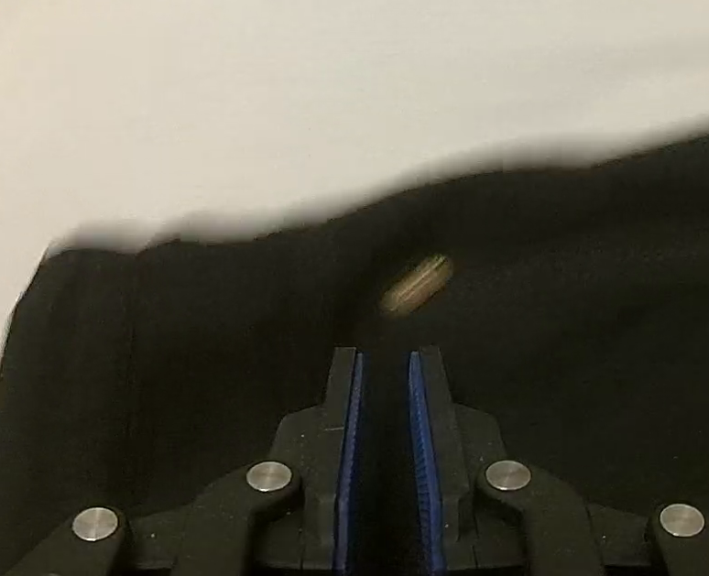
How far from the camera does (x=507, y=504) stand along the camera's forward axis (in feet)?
0.243

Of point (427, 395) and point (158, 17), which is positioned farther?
point (158, 17)

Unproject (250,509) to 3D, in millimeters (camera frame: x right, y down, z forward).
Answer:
(-15, 31, 75)

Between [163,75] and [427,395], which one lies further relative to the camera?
[163,75]

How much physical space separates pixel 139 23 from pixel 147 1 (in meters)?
0.051

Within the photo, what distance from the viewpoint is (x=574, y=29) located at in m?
0.348

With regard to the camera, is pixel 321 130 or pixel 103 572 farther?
pixel 321 130

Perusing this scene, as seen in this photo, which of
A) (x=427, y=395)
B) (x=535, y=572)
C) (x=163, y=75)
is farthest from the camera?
(x=163, y=75)

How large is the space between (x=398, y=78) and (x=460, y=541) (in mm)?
334

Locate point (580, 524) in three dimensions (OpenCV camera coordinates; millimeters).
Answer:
(30, 33, 68)

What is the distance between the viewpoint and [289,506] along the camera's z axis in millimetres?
78

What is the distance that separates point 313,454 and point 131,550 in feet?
0.108

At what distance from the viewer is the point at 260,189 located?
32.5 centimetres

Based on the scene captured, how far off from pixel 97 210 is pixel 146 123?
0.287ft

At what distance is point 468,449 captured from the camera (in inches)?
3.53

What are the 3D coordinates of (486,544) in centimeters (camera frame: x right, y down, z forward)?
(1.8, 3.6, 7.1)

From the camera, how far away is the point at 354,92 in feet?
1.173

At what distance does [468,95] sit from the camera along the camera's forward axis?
0.332 meters

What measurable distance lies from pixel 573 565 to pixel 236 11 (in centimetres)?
50.9

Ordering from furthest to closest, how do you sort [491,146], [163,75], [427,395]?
[163,75] > [491,146] > [427,395]

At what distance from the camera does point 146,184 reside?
35.2 cm

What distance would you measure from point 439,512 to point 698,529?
0.037 meters

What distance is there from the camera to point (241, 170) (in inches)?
13.34
